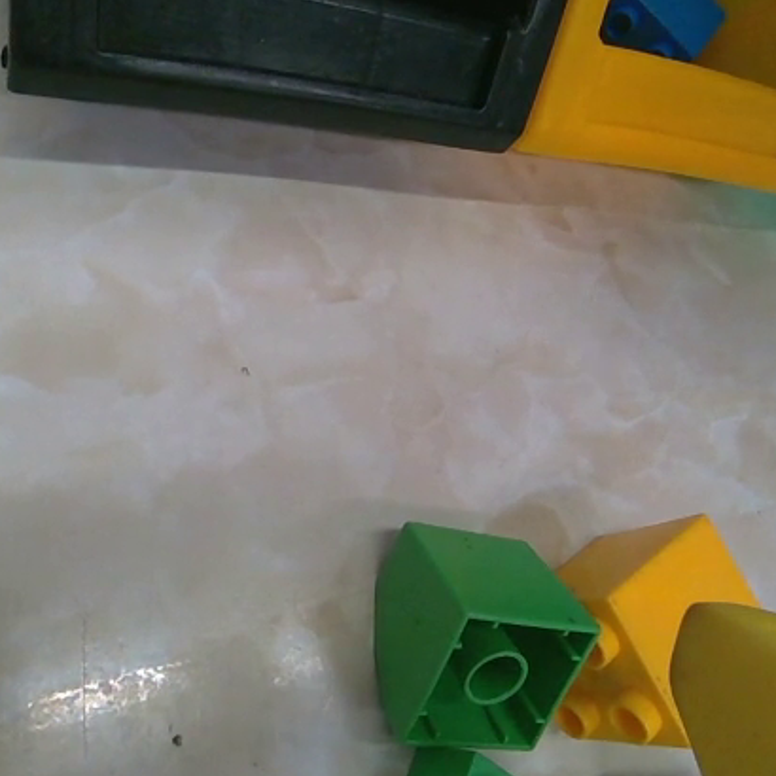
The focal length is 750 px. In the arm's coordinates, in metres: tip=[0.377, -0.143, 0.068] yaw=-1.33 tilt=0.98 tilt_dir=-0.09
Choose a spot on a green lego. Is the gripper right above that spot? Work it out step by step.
Green lego: at (483, 638)
Where the gripper would land: (176, 663)
Gap right in the picture: about 0.053 m
Gap up in the picture: about 0.006 m
Picture right, in the arm's axes = (cos(yaw), sin(yaw)) = (cos(-1.33), sin(-1.33)) = (0.238, -0.971)
Picture up, in the arm's axes = (-sin(yaw), cos(yaw)) = (0.971, 0.238)
Move = gap right * picture right + gap up * picture up = 0.053 * (0.238, -0.971) + 0.006 * (0.971, 0.238) = (0.018, -0.050) m
Goal = tip + move = (0.377, -0.143) + (0.018, -0.050) = (0.395, -0.193) m
Distance to move = sqrt(0.018^2 + (-0.050)^2) = 0.053 m
Lined up (within 0.02 m)? 0.053 >= 0.02, so no
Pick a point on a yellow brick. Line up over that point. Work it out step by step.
Yellow brick: at (638, 578)
Where the gripper would land: (176, 663)
Gap right in the picture: about 0.085 m
Gap up in the picture: about 0.017 m
Picture right, in the arm's axes = (cos(yaw), sin(yaw)) = (cos(-1.33), sin(-1.33)) = (0.238, -0.971)
Picture up, in the arm's axes = (-sin(yaw), cos(yaw)) = (0.971, 0.238)
Move = gap right * picture right + gap up * picture up = 0.085 * (0.238, -0.971) + 0.017 * (0.971, 0.238) = (0.037, -0.078) m
Goal = tip + move = (0.377, -0.143) + (0.037, -0.078) = (0.414, -0.221) m
Distance to move = sqrt(0.037^2 + (-0.078)^2) = 0.086 m
Lined up before moving (within 0.02 m)? 0.086 >= 0.02, so no
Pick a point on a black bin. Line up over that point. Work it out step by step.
Black bin: at (377, 19)
Where the gripper would land: (176, 663)
Gap right in the picture: about 0.019 m
Gap up in the picture: about 0.126 m
Picture right, in the arm's axes = (cos(yaw), sin(yaw)) = (cos(-1.33), sin(-1.33)) = (0.238, -0.971)
Picture up, in the arm's axes = (-sin(yaw), cos(yaw)) = (0.971, 0.238)
Move = gap right * picture right + gap up * picture up = 0.019 * (0.238, -0.971) + 0.126 * (0.971, 0.238) = (0.127, 0.012) m
Goal = tip + move = (0.377, -0.143) + (0.127, 0.012) = (0.504, -0.131) m
Distance to move = sqrt(0.127^2 + 0.012^2) = 0.128 m
Lined up before moving (within 0.02 m)? 0.128 >= 0.02, so no
